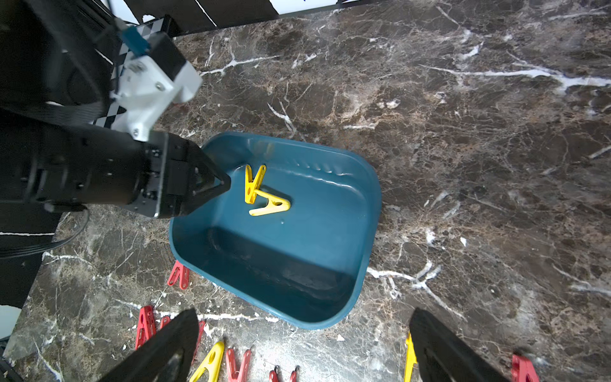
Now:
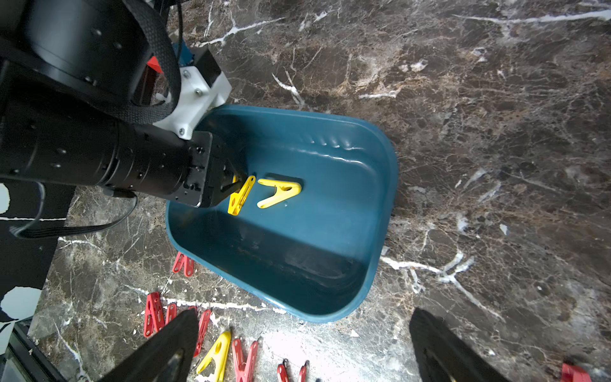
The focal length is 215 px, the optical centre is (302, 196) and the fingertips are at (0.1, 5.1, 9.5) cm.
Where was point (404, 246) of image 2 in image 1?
[383, 257]
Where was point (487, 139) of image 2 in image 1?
[448, 166]
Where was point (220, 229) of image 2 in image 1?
[217, 243]
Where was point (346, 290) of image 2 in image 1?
[337, 300]
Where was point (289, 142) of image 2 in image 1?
[286, 166]
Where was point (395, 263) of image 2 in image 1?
[375, 272]
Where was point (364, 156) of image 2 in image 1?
[352, 181]
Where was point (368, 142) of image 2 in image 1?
[351, 167]
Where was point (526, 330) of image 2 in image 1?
[483, 327]
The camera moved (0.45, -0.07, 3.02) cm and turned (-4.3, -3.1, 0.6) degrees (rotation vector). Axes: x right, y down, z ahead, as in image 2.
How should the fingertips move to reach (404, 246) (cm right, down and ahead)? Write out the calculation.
Same point in image 1: (383, 257)
Lens distortion: small
With the camera's turn undone = (383, 257) rotated by (4.3, 3.1, -0.6) degrees = (396, 240)
Shift in x = 396 - 404 = -8 px, too small to triangulate
Estimated depth ≈ 21.5 cm
Right of the camera ≈ 10.3 cm
Down from the camera ≈ 4.7 cm
Offset = (right, down, depth) - fingertips = (10.3, 4.7, 21.5) - (0.1, 5.1, 9.5) = (10.2, -0.4, 12.0) cm
Between the fingers? no
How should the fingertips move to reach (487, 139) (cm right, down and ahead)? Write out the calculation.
Same point in image 1: (448, 166)
Lens distortion: small
With the camera's turn undone = (448, 166) rotated by (4.3, 3.1, -0.6) degrees = (467, 146)
Shift in x = 467 - 487 = -20 px
Pixels from centre = 467 - 302 = 165 px
Depth = (focal length · move right - pixels from centre · move ahead) / shift = (215 · 0.45 - 165 · 3.02) / (-20) = (96.75 - 498.3) / (-20) = -401.55 / (-20) = 20.1 cm
Right of the camera ≈ 17.4 cm
Down from the camera ≈ -5.0 cm
Offset = (right, down, depth) - fingertips = (17.4, -5.0, 20.1) - (0.1, 5.1, 9.5) = (17.3, -10.1, 10.6) cm
Between the fingers? no
